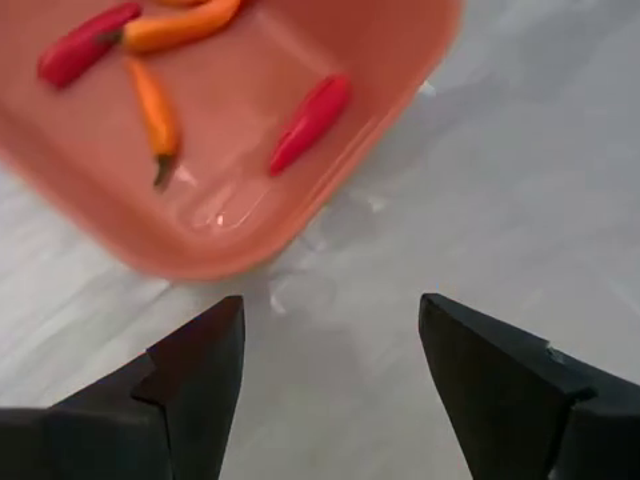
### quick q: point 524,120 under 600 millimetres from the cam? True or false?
True

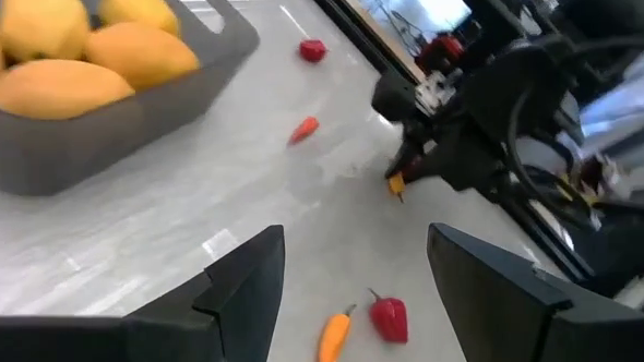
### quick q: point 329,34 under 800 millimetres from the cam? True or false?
True

